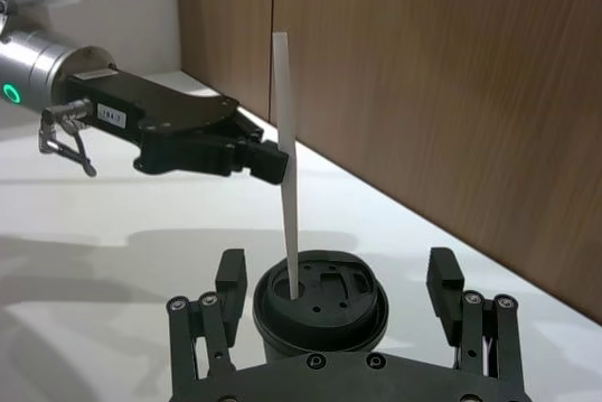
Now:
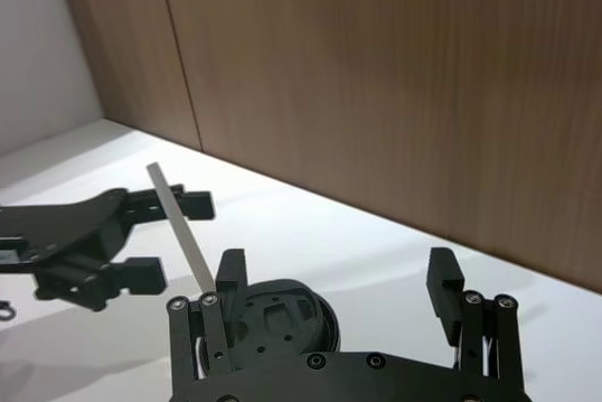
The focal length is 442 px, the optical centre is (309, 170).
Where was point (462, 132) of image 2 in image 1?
[541, 157]
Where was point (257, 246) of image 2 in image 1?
[309, 223]
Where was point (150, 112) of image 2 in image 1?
[227, 72]
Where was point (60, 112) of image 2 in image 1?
[145, 57]
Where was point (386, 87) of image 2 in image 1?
[471, 96]
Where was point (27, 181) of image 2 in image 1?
hidden
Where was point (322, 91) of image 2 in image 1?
[404, 87]
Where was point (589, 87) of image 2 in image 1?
out of view
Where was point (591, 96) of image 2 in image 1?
out of view
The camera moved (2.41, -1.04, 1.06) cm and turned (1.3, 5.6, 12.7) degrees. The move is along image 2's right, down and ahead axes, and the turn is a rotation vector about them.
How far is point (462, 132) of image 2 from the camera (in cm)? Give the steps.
Match in image 1: (541, 157)
Lens distortion: small
Corrected for the turn = (541, 157) rotated by (-1.3, -5.6, -12.7) degrees = (482, 124)
Parallax in x = 482 - 462 = 20 px
Pixels from centre = 482 - 309 = 173 px
Depth = (focal length · move right - pixels from centre · move ahead) / parallax = (442 · 2.41 - 173 · 1.06) / 20 = (1065.22 - 183.38) / 20 = 881.84 / 20 = 44.1 cm
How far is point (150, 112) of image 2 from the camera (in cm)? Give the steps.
Match in image 1: (227, 72)
Lens distortion: small
Corrected for the turn = (227, 72) rotated by (-1.3, -5.6, -12.7) degrees = (163, 106)
Parallax in x = 163 - 150 = 13 px
Pixels from centre = 163 - 309 = -146 px
Depth = (focal length · move right - pixels from centre · move ahead) / parallax = (442 · 2.41 - (-146) · 1.06) / 13 = (1065.22 - (-154.76)) / 13 = 1219.98 / 13 = 93.8 cm
